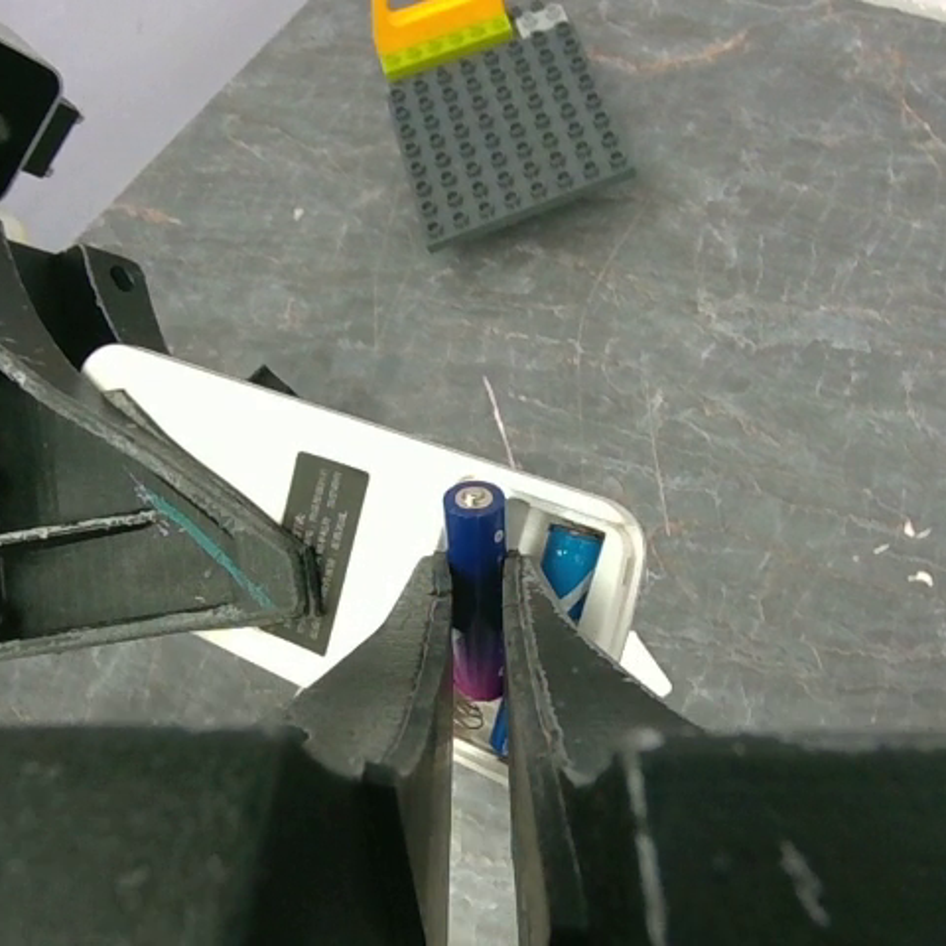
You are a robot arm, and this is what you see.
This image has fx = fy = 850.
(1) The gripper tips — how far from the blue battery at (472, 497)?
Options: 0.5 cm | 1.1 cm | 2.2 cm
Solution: 2.2 cm
